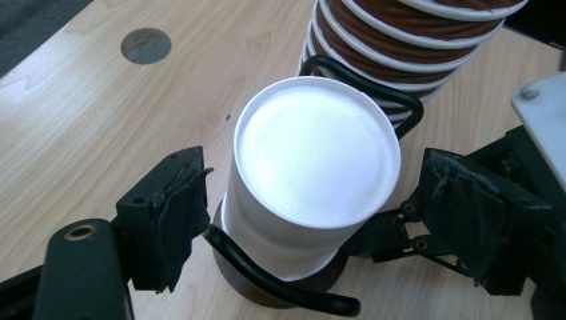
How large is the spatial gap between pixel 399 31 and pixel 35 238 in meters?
0.276

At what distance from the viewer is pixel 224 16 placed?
0.325 m

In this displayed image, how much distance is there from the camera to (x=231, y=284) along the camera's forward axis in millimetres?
208

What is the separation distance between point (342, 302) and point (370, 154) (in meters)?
0.054

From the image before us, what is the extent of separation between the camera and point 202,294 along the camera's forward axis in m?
0.212

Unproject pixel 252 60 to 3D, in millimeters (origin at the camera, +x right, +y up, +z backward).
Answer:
(-32, 104, -304)

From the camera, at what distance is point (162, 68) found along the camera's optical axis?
28.8 centimetres

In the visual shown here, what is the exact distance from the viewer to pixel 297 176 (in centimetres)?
9.0

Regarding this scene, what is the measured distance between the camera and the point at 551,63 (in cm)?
35.1

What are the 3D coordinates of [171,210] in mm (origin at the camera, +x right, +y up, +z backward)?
(-28, -13, -73)

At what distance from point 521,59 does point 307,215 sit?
410 mm

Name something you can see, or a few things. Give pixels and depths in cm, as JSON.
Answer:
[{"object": "top white cup", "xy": [314, 154], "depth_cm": 9.4}]

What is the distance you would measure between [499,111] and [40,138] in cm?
44.9

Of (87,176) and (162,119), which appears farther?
(162,119)

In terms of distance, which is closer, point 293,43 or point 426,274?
point 426,274

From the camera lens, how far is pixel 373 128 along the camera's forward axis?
9.9 centimetres

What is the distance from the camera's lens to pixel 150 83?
0.279m

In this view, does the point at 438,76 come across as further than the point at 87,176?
No
